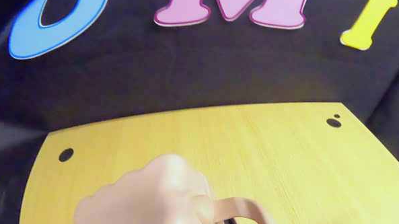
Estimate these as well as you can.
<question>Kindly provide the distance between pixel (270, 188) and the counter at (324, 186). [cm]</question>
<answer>15.0 cm</answer>
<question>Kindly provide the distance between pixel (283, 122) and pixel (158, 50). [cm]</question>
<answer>48.3 cm</answer>
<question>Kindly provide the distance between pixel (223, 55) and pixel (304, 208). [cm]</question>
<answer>50.2 cm</answer>
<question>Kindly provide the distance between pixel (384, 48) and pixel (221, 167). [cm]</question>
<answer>75.1 cm</answer>
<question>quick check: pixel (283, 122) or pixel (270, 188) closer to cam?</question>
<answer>pixel (270, 188)</answer>
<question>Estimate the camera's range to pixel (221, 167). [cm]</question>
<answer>54.2 cm</answer>
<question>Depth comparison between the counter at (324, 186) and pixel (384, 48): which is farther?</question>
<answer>pixel (384, 48)</answer>
